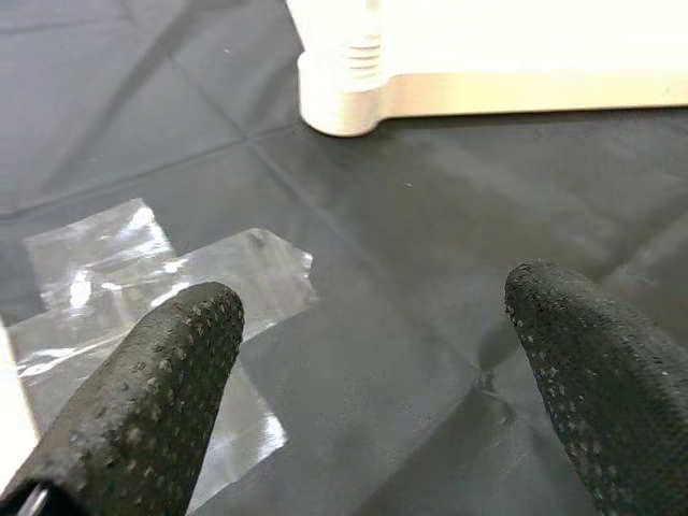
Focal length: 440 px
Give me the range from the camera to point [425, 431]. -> Its depth is about 162mm.
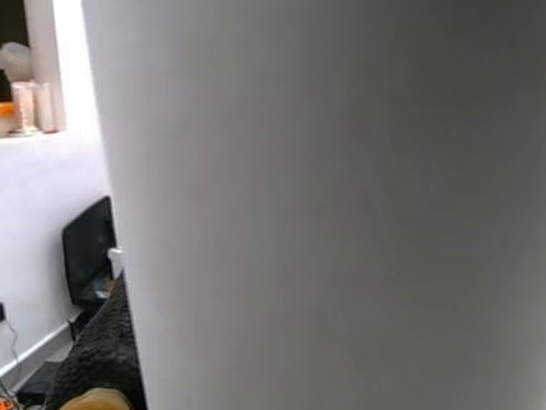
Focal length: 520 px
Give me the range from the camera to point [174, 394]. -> Its depth is about 59mm.
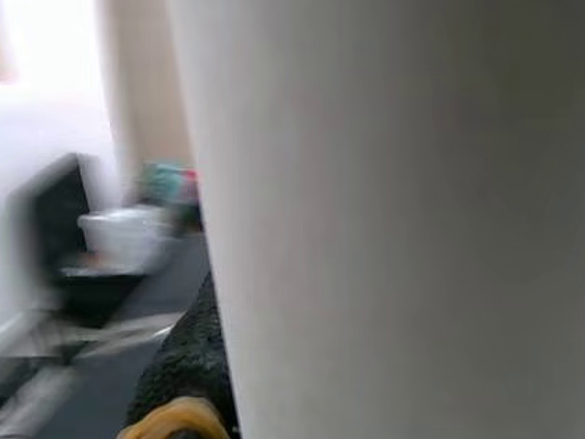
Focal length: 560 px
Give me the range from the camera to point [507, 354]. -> Its depth is about 54mm.
